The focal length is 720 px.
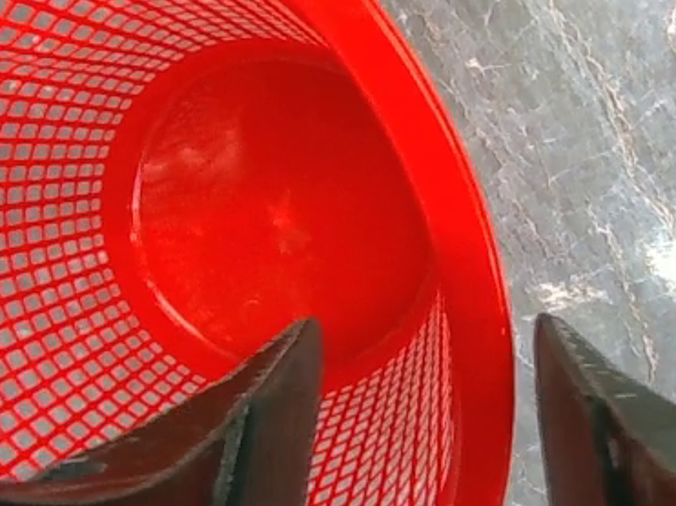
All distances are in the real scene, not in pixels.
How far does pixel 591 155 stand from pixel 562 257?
52mm

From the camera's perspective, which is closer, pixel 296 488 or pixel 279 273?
pixel 296 488

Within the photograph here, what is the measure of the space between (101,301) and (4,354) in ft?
0.147

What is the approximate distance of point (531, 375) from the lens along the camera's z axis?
1.170 ft

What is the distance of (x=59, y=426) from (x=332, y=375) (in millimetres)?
108

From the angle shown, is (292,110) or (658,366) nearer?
(292,110)

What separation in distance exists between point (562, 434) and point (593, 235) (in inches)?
9.66

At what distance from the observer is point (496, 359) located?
0.440 ft

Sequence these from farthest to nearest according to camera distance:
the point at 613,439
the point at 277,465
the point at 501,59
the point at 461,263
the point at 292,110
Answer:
the point at 501,59 > the point at 292,110 > the point at 461,263 > the point at 277,465 > the point at 613,439

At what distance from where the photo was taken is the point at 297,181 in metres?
0.319

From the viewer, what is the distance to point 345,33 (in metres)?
0.129

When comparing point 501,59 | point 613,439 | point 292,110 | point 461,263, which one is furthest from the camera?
point 501,59

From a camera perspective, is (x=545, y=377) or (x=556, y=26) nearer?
(x=545, y=377)

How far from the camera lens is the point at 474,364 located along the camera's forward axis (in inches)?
5.32

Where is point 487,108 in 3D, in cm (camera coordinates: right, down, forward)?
(7.3, -7.0, 34.0)

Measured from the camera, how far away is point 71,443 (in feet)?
0.897

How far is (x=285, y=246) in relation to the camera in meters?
0.326

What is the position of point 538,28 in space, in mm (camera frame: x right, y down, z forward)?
(94, -106, 326)

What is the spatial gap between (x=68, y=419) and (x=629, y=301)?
0.827ft

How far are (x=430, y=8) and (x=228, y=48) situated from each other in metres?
0.102

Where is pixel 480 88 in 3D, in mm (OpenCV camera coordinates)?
(69, -80, 339)

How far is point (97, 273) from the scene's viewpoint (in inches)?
12.52

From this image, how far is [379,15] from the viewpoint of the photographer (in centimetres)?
12.8
